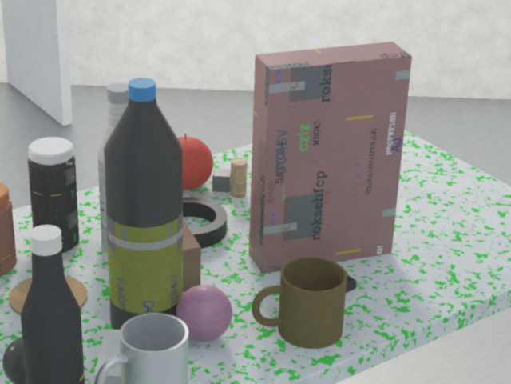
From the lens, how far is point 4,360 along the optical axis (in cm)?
118.5

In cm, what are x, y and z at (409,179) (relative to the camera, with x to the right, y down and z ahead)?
(23.8, -1.9, 168.2)

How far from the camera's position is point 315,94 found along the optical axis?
133.0cm

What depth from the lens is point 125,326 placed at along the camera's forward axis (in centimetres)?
115.7

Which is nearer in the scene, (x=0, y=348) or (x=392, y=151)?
(x=0, y=348)

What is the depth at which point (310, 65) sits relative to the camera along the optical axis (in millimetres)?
1311

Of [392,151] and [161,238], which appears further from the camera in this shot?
[392,151]

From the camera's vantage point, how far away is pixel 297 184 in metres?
1.381

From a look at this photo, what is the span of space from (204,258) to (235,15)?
2916mm

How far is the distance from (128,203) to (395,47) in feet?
1.343

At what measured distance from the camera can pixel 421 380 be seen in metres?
2.772

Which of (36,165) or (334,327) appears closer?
(334,327)

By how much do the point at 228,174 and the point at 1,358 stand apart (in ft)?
1.631

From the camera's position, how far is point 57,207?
1.418 metres

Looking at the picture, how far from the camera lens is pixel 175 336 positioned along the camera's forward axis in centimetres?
118.0

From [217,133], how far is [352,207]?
2.645 meters

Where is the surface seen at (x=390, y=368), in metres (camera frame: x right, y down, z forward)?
(0.350, 0.455, 2.812)

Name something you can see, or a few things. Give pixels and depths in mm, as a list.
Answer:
- ball (205, 312): 1253 mm
- bottle (51, 316): 1066 mm
